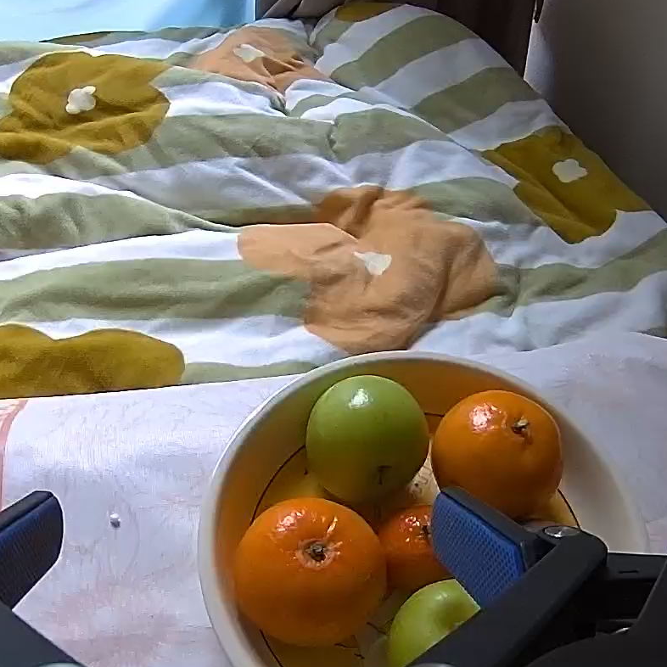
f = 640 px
After a horizontal flip of the picture, would the orange @ [497, 454] sit further to the right or left than the green apple?
Answer:
left
To drag the orange @ [497, 454] toward the middle of the image, which side of it do you hold, right or left?
Answer:
left
Which half, bottom or top, does the pale cloth @ [120, 445] occupy after the frame is given a three-quarter turn anticlockwise?
Answer:
top
